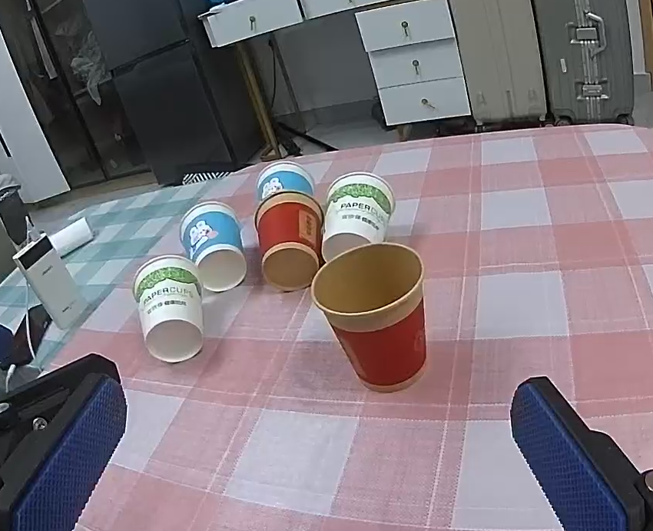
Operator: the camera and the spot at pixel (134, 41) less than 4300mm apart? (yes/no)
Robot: yes
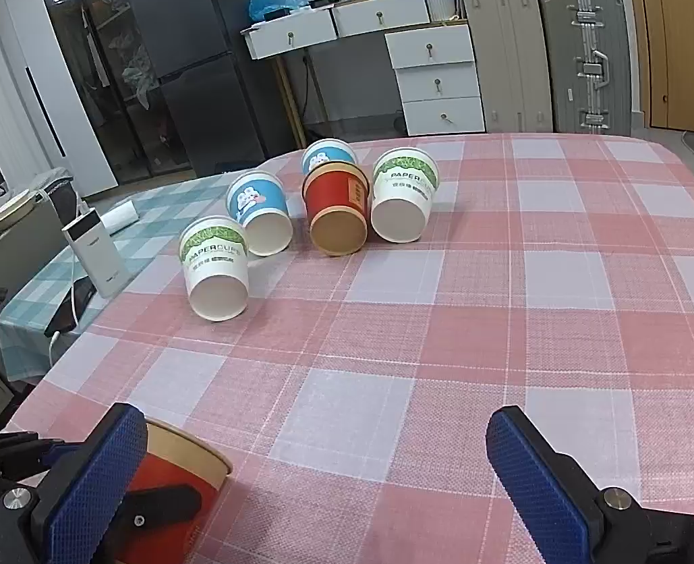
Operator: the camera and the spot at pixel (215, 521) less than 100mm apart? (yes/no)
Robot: no
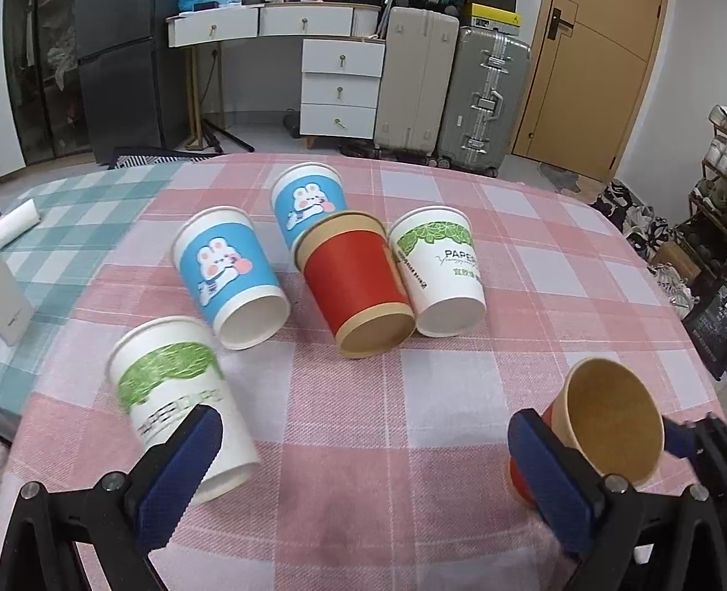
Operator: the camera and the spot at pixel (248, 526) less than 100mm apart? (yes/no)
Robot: no
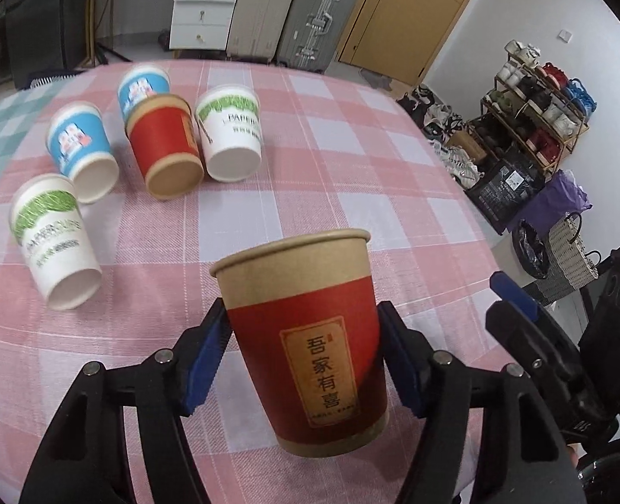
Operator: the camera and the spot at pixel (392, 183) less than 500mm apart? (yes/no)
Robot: yes
